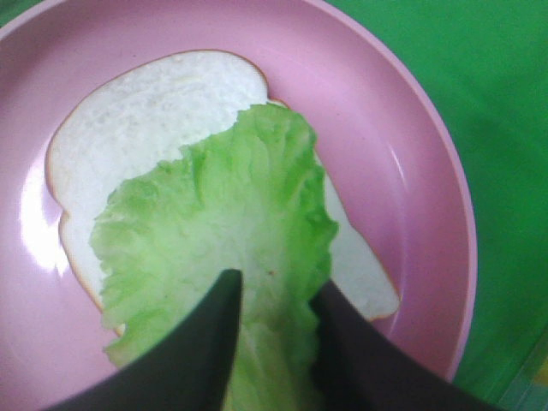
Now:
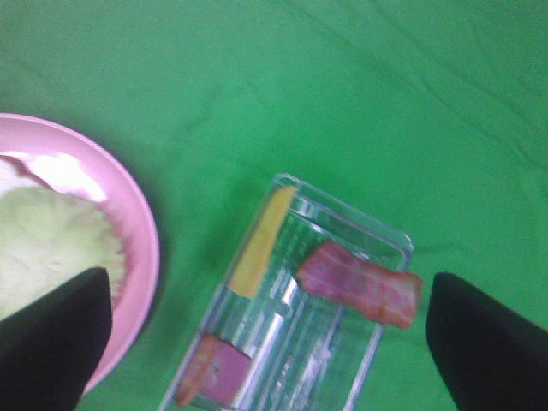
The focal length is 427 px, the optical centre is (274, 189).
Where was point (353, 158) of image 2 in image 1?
out of view
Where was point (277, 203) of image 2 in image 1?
out of view
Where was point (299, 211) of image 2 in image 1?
out of view
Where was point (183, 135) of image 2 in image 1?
[505, 99]
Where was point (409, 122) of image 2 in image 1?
out of view
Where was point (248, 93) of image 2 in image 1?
out of view
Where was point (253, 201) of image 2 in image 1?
out of view
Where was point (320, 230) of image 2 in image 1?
out of view
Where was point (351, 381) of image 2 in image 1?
out of view
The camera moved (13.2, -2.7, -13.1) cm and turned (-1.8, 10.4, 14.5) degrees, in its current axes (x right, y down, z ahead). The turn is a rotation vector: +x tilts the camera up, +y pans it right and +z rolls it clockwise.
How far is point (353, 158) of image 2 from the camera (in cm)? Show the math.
Match in image 1: out of view, so can't triangulate
Depth ≈ 40.2 cm
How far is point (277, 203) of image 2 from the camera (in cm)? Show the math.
Match in image 1: out of view, so can't triangulate
Depth ≈ 30.6 cm
